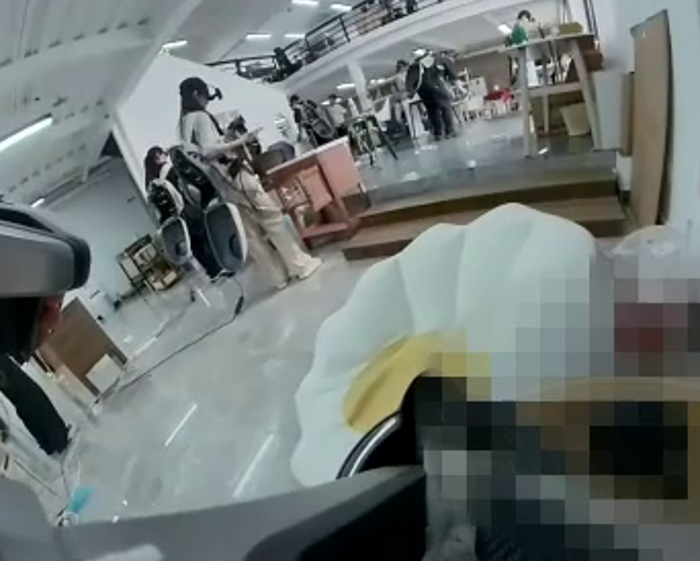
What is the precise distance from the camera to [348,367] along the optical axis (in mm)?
936

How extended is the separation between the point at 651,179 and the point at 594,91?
0.871 meters

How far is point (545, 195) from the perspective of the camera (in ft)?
5.131

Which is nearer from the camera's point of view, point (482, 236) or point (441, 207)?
point (482, 236)

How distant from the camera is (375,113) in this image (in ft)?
12.730

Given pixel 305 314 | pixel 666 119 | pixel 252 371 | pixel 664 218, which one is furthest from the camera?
pixel 305 314

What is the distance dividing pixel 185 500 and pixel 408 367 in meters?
1.121

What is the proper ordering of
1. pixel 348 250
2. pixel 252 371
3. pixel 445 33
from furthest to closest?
pixel 445 33
pixel 348 250
pixel 252 371

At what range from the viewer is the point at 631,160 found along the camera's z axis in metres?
1.224

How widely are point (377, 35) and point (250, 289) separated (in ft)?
15.098

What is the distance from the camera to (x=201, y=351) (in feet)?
7.101

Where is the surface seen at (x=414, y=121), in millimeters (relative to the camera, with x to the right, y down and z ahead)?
(811, -2297, 4244)

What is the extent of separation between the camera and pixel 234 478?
42.95 inches

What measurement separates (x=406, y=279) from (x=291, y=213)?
2.195 meters

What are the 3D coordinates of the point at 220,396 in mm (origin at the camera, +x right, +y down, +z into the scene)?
(-700, 576, 1595)

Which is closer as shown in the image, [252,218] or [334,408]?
[334,408]

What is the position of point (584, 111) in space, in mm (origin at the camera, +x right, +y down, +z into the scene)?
(1789, -1488, 1937)

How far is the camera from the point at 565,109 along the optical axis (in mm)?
2060

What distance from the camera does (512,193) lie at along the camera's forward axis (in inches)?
66.44

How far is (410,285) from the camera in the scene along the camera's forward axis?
0.953m

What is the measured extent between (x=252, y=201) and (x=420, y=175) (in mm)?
1301

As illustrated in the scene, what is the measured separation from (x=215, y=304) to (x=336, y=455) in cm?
241.8

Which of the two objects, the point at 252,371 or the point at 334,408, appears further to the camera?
the point at 252,371
